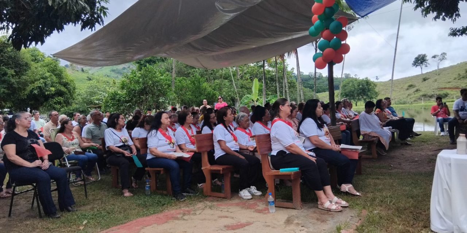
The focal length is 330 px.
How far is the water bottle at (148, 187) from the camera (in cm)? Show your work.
Opposite edges: (147, 178), (148, 195)
Physical size ≈ 26.4 cm
Apparent size = sqrt((148 - 147)^2 + (195 - 178)^2) = 17 px
Depth = focal length * physical size / apparent size = 330 * 26.4 / 17 = 512.5 cm
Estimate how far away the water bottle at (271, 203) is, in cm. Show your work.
Opposite edges: (270, 192), (272, 212)
Physical size ≈ 25.3 cm
Apparent size = sqrt((272 - 270)^2 + (212 - 192)^2) = 20 px
Depth = focal length * physical size / apparent size = 330 * 25.3 / 20 = 417.4 cm
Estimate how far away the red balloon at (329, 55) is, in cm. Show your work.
Opposite edges: (328, 47), (328, 62)
Physical size ≈ 27.9 cm
Apparent size = 62 - 47 = 15 px
Depth = focal length * physical size / apparent size = 330 * 27.9 / 15 = 613.8 cm
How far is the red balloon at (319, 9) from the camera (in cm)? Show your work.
Opposite edges: (311, 8), (325, 8)
Physical size ≈ 23.6 cm
Apparent size = 325 - 311 = 14 px
Depth = focal length * physical size / apparent size = 330 * 23.6 / 14 = 556.3 cm
